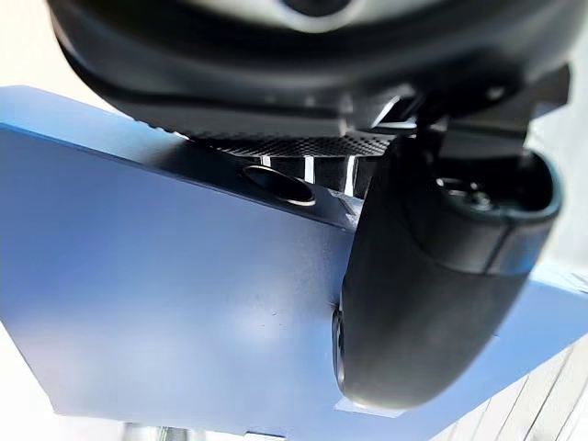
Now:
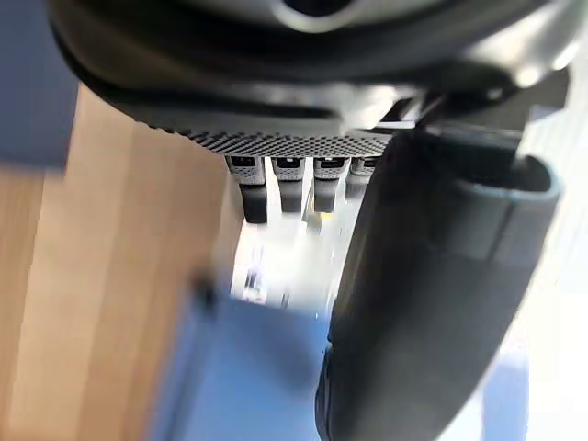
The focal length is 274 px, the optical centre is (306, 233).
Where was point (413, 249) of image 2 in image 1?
on the gripper
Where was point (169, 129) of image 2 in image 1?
on the gripper
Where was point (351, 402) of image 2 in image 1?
on the gripper
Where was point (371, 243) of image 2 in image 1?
on the gripper
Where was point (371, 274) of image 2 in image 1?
on the gripper
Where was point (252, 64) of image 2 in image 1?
on the gripper
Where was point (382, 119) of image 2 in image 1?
on the gripper
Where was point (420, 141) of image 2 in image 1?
on the gripper
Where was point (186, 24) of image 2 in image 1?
on the gripper
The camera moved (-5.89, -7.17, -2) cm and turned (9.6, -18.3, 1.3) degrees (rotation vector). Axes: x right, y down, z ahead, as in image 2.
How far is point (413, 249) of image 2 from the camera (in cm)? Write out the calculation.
In image 1: it moves with the camera, so can't triangulate
Estimated depth ≈ 5.3 cm
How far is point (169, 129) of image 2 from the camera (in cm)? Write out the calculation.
In image 1: it moves with the camera, so can't triangulate
Estimated depth ≈ 6.4 cm
